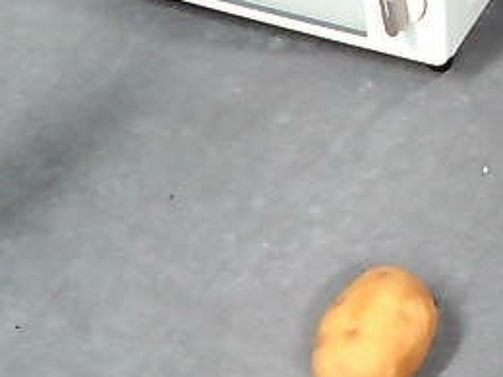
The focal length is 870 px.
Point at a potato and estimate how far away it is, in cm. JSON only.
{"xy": [376, 331], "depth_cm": 48.3}
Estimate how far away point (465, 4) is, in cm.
61.3
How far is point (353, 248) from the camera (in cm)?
58.4
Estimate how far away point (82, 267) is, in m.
0.62
